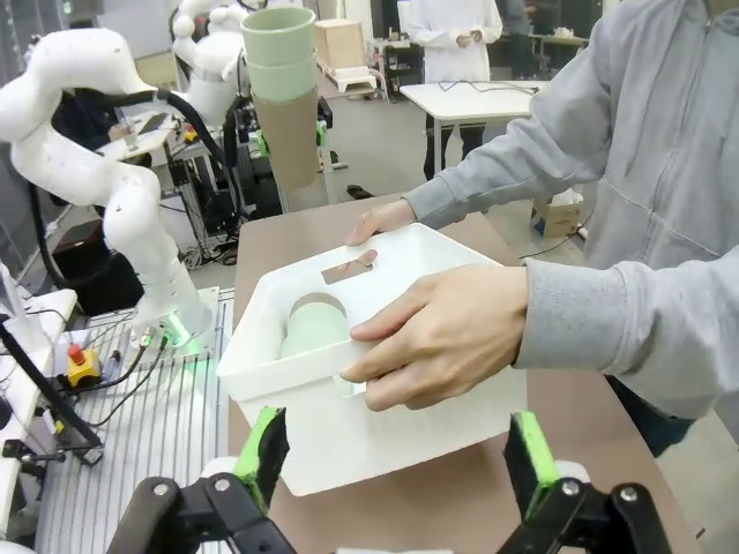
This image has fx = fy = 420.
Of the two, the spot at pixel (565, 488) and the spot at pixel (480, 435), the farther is the spot at pixel (480, 435).
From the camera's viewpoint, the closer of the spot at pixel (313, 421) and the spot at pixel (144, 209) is the spot at pixel (313, 421).
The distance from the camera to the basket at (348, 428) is 0.343m.
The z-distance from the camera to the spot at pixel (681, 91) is 0.328m.
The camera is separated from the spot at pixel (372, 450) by 0.354m.
